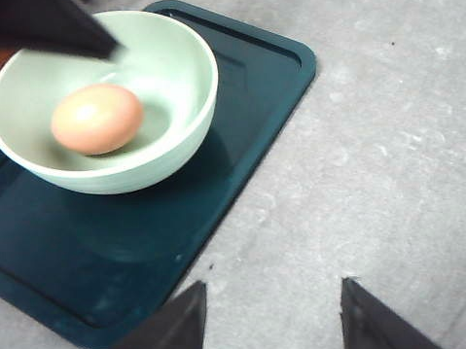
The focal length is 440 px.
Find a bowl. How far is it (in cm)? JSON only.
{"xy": [164, 63], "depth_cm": 30.2}
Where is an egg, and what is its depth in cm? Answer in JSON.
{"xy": [98, 119], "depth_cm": 26.9}
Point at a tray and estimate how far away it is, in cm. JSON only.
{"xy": [87, 262], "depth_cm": 26.4}
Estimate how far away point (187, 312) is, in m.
0.103
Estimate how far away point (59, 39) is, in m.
0.166
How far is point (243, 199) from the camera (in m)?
0.291
